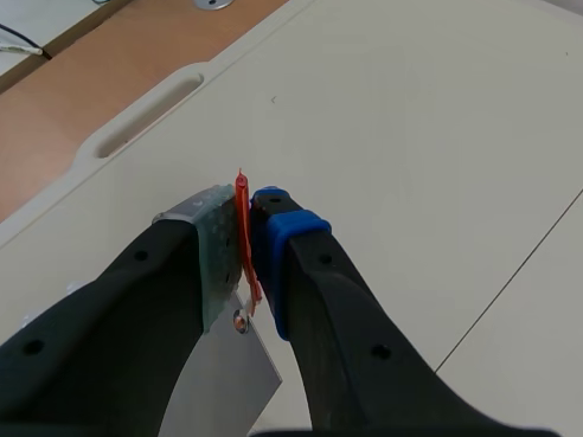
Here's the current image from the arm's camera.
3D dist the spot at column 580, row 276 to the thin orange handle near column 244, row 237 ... 21.8 centimetres
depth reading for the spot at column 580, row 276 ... 25.6 centimetres
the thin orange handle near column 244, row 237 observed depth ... 12.3 centimetres
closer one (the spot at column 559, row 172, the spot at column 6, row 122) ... the spot at column 559, row 172
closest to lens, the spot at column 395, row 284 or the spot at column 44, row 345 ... the spot at column 44, row 345
